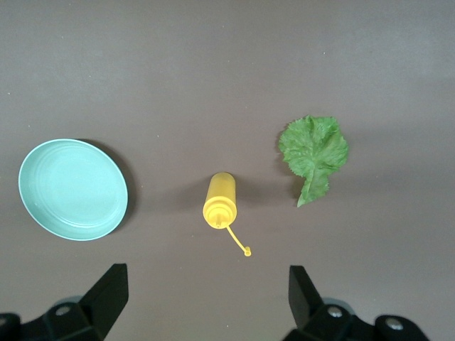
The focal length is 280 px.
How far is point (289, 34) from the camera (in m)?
0.444
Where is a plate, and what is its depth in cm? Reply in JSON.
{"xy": [73, 191], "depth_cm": 51.9}
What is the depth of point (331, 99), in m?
0.472
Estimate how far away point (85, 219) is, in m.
0.534
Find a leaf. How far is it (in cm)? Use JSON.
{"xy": [313, 145], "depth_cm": 48.4}
